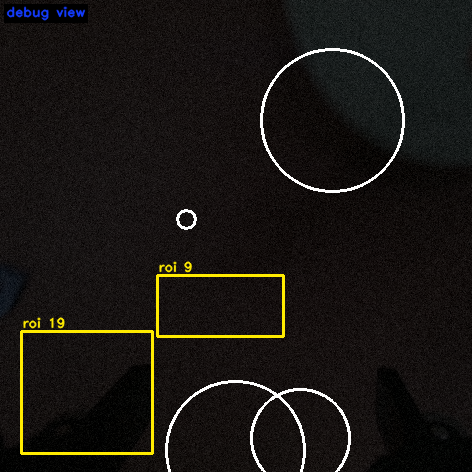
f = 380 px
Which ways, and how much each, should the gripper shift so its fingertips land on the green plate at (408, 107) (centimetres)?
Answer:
8.0 cm to the right, 12.9 cm up and 7.6 cm forward.
